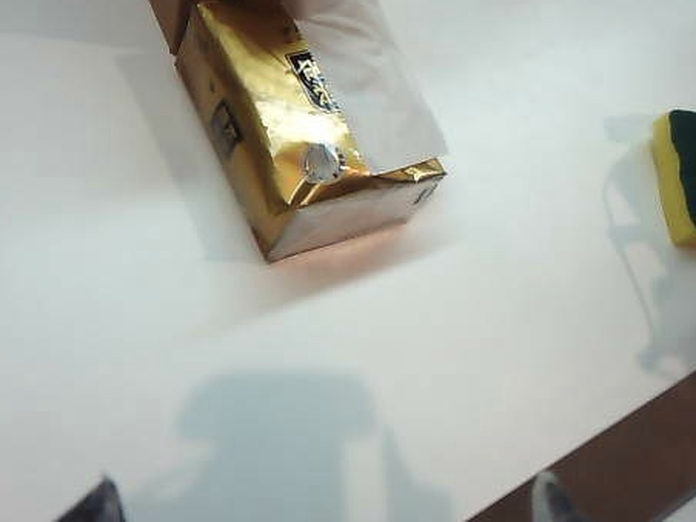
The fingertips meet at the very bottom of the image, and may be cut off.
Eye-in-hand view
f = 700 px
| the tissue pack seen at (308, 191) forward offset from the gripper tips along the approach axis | 24.6 cm. |
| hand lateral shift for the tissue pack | 3.6 cm to the left. |
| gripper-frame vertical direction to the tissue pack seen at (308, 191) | Down. |
